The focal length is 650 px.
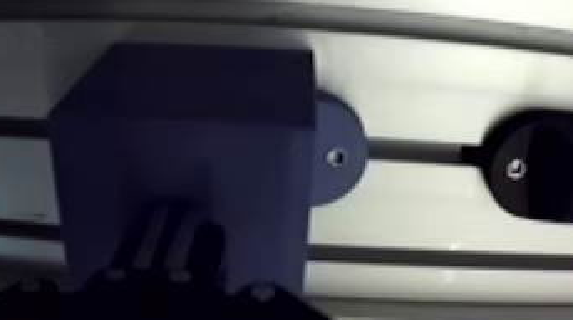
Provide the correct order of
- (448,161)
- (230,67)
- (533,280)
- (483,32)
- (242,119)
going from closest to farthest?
(242,119) < (230,67) < (483,32) < (448,161) < (533,280)

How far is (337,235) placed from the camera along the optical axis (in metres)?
0.264

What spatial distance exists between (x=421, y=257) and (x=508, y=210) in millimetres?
48

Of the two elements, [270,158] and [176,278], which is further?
[270,158]

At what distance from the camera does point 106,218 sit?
0.182 metres

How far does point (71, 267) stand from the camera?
0.190 metres

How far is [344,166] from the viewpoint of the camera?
0.790ft

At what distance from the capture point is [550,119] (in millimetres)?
232

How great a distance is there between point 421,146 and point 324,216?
4.8cm

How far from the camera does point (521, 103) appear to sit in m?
0.235

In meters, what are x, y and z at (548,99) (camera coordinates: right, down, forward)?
(0.101, -0.024, 0.234)

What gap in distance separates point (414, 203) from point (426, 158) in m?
0.019

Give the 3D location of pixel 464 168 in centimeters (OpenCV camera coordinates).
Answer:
(7.1, 0.3, 24.9)

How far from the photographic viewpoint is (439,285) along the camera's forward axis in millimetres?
276

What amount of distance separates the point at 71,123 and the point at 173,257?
0.050 meters

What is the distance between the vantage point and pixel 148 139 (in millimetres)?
171

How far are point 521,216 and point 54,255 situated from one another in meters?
0.203

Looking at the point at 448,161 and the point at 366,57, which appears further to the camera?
the point at 448,161

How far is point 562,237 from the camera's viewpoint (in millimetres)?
261

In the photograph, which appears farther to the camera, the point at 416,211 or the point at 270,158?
the point at 416,211

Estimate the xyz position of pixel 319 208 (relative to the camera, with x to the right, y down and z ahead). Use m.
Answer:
(0.013, 0.020, 0.259)

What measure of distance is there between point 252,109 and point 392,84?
75 millimetres

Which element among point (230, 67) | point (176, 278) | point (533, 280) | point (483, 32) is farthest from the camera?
point (533, 280)
